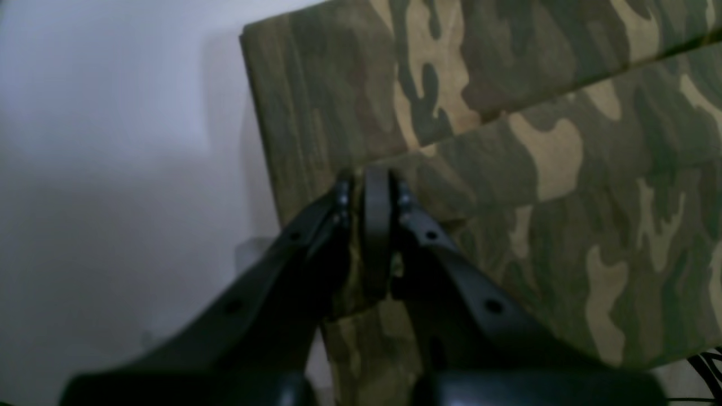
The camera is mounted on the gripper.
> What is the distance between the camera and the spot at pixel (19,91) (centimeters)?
about 16.3cm
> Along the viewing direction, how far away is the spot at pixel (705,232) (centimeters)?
about 13.6cm
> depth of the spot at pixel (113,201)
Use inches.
about 6.8in
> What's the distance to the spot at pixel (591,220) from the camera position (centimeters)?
about 13.7cm
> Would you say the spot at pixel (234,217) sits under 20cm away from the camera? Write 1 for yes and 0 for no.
1
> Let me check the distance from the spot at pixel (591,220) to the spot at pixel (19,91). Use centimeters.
about 30.1cm
